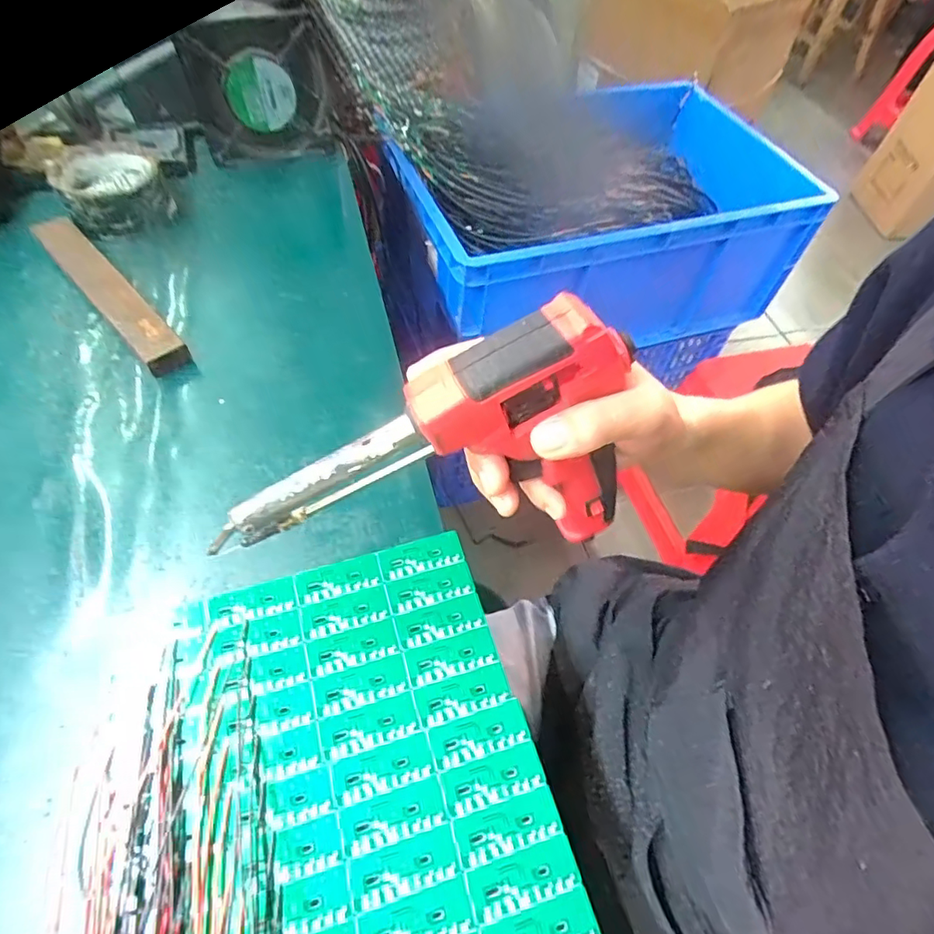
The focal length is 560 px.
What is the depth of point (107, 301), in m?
0.42
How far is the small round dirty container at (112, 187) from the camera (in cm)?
48.6
